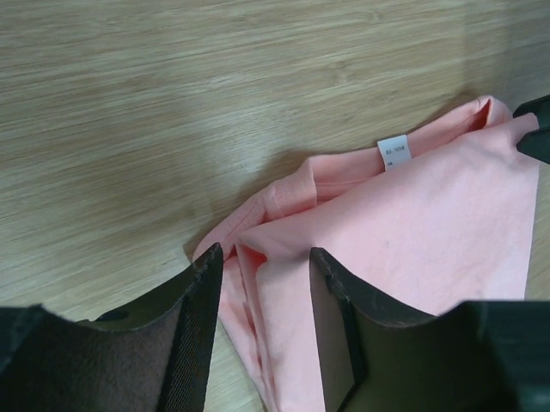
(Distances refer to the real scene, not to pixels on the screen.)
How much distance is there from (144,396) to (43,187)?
0.359 feet

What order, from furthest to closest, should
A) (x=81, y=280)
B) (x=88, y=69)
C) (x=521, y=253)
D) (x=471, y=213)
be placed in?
(x=521, y=253)
(x=471, y=213)
(x=81, y=280)
(x=88, y=69)

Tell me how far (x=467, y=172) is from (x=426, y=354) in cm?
19.5

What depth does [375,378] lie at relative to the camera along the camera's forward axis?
6.0 cm

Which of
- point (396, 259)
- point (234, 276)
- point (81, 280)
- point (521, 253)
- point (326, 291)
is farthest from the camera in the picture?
point (521, 253)

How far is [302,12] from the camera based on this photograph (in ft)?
0.53

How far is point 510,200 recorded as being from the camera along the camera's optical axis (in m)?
0.24

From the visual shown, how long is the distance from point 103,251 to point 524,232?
0.949ft

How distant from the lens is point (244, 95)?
161 millimetres

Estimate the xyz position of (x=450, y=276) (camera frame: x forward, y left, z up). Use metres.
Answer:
(0.233, -0.122, -0.048)

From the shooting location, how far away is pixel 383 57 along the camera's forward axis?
0.634ft

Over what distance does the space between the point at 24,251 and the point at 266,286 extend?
10.2cm

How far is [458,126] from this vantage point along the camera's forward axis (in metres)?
0.23

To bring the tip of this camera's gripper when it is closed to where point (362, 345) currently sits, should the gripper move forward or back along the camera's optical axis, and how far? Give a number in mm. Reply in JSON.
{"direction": "back", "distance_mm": 87}

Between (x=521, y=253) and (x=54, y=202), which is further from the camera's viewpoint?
(x=521, y=253)

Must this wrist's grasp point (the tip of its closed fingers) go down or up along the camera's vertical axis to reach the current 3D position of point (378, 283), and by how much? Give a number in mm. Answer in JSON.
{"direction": "down", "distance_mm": 27}

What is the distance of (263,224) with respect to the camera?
16.0cm

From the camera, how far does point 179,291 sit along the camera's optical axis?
0.09 metres

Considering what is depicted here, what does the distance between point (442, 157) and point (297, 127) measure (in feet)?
0.30

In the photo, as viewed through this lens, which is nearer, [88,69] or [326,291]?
[326,291]

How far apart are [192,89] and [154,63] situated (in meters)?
0.02

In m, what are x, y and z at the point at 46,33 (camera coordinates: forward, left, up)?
(0.120, 0.082, 0.063)

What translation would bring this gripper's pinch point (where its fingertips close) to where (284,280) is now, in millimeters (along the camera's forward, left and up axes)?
(8, -8, -15)

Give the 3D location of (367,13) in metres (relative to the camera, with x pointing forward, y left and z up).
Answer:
(0.180, -0.049, 0.105)

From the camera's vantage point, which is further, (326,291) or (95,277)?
(95,277)

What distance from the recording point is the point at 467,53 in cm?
22.5

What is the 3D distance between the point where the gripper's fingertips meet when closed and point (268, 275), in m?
0.01
